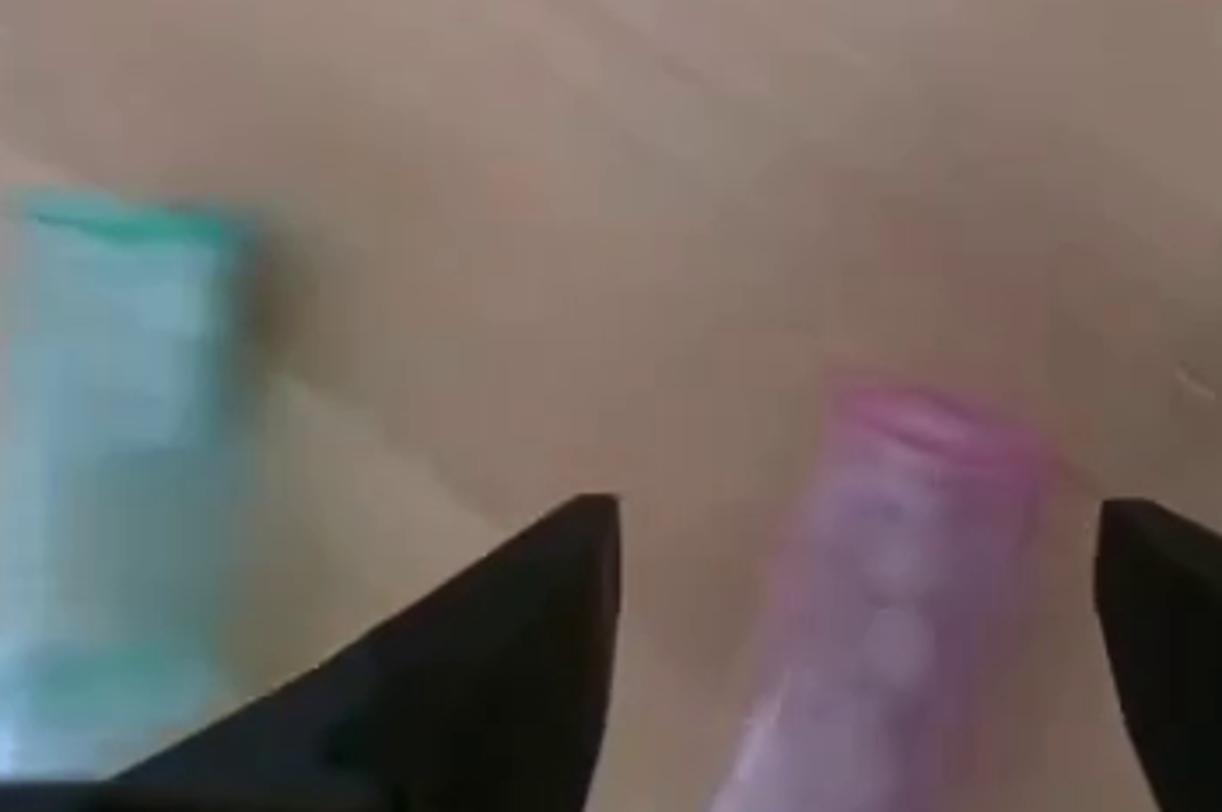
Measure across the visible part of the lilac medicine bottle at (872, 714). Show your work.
Physical size ≈ 2.1 cm
Edges: (765, 676), (959, 746)
Size in pixels = √((959 - 765)² + (746 - 676)²) = 206 px
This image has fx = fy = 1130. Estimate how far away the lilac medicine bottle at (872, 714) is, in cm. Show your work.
Depth = focal length × physical size / size in pixels = 1130 × 2.1 / 206 = 11.5 cm
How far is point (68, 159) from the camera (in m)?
0.127
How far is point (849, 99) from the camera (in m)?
0.110
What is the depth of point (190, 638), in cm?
12.9
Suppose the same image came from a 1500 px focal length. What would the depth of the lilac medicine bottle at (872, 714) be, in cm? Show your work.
Depth = focal length × physical size / size in pixels = 1500 × 2.1 / 206 = 15.3 cm
